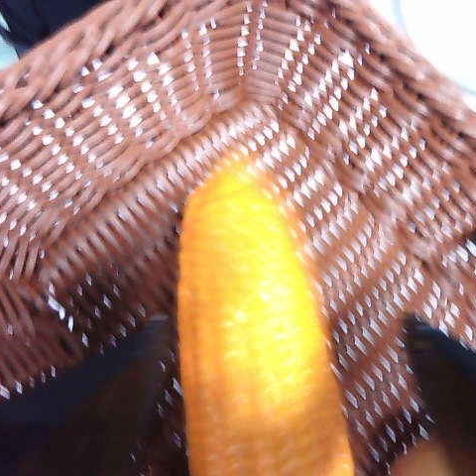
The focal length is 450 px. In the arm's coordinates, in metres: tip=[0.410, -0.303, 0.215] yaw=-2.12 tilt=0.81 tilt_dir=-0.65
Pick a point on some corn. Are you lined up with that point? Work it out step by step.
Corn: at (256, 336)
Spot straight below the gripper: (286, 330)
Offset right in the picture ≈ -0.010 m
Offset up in the picture ≈ -0.004 m
Picture right, in the arm's axes = (cos(yaw), sin(yaw)) = (cos(-2.12), sin(-2.12)) = (-0.522, -0.853)
Picture up, in the arm's axes = (-sin(yaw), cos(yaw)) = (0.853, -0.522)
Move = offset right · picture right + offset up · picture up = -0.010 · (-0.522, -0.853) + (-0.004) · (0.853, -0.522) = (0.002, 0.011) m
New position = tip + move = (0.410, -0.303) + (0.002, 0.011) = (0.412, -0.292) m
Length of the move = √(0.002² + 0.011²) = 0.011 m
Lined up (within 0.02 m)? 0.011 < 0.02, so yes
